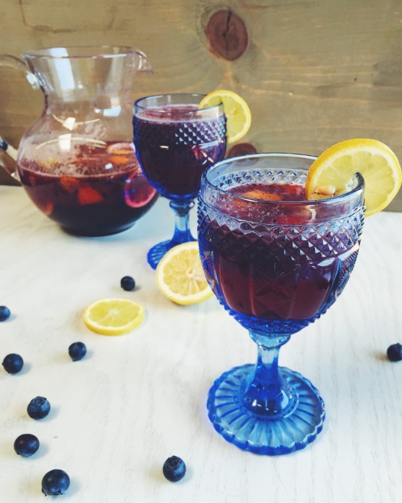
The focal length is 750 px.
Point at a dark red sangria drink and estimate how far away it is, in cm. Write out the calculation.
Position in the image: (177, 153)
Opposite edges: (155, 267), (181, 93)
Apparent span = sqrt((181 - 155)^2 + (267 - 93)^2) = 176 px
Physical span ≈ 14.4 cm
Depth = focal length * physical span / apparent span = 750 * 14.4 / 176 = 61.4 cm
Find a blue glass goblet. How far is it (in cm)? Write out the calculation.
Position in the image: (272, 291)
Opposite edges: (266, 454), (276, 153)
Apparent span = sqrt((276 - 266)^2 + (454 - 153)^2) = 301 px
Physical span ≈ 17.4 cm
Depth = focal length * physical span / apparent span = 750 * 17.4 / 301 = 43.4 cm
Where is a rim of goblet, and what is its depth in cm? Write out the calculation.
Position in the image: (280, 202)
Opposite edges: (204, 171), (362, 189)
Apparent span = sqrt((362 - 204)^2 + (189 - 171)^2) = 159 px
Physical span ≈ 8.9 cm
Depth = focal length * physical span / apparent span = 750 * 8.9 / 159 = 42.0 cm
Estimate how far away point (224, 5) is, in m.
0.715
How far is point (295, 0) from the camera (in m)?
0.695
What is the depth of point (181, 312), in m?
0.587
